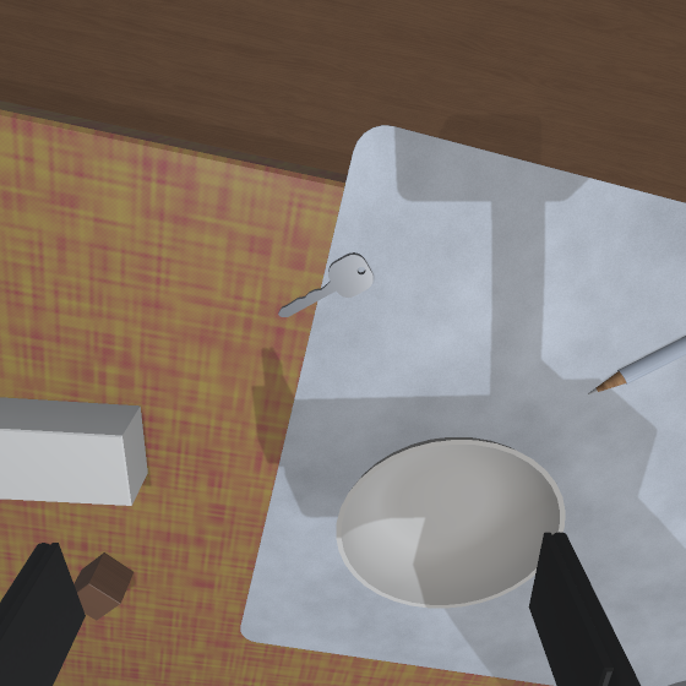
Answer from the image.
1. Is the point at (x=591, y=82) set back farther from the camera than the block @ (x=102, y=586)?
yes
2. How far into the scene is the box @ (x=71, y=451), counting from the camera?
approximately 28cm
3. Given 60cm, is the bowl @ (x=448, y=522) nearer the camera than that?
yes
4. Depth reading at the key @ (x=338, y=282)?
approximately 26cm
